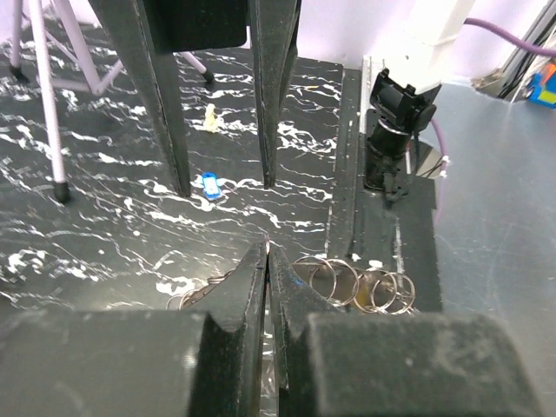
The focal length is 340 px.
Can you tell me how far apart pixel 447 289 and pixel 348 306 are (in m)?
0.138

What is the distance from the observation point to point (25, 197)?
479 millimetres

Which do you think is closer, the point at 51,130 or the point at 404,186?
the point at 51,130

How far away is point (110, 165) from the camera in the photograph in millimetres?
524

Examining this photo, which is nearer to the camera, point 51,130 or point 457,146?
point 51,130

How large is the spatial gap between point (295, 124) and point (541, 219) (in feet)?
1.398

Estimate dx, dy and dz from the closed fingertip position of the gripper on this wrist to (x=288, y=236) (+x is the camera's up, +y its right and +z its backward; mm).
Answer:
(-17, 26, -325)

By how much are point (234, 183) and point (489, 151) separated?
468mm

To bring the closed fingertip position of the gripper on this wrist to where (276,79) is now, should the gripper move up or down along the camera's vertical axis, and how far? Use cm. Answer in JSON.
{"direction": "up", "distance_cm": 6.7}

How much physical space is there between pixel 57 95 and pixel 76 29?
0.561 ft

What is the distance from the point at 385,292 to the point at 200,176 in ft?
1.028

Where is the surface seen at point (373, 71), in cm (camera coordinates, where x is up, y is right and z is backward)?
(30.2, 22.1, -73.1)

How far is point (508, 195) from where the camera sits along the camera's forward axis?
21.85 inches

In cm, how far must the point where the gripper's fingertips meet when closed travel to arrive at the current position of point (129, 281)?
32.8

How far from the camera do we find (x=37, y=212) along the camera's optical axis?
18.32 inches

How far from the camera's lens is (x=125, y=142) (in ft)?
1.820

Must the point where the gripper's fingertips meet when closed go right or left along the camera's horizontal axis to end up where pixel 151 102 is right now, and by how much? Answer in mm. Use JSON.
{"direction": "left", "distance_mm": 42}

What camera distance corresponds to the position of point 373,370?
31mm

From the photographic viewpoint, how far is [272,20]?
0.117 m

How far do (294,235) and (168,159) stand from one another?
35.4 cm

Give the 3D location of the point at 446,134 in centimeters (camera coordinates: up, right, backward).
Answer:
(14.5, 32.9, -63.3)

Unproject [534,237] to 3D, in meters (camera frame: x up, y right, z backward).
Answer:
(-0.040, 0.397, -0.507)

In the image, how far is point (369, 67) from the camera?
2.423 feet

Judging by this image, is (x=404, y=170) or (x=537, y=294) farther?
(x=404, y=170)

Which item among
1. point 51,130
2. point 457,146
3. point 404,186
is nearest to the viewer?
point 51,130

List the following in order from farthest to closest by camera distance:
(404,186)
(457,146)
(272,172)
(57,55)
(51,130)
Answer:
(57,55), (457,146), (404,186), (51,130), (272,172)

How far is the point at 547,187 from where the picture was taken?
572 mm
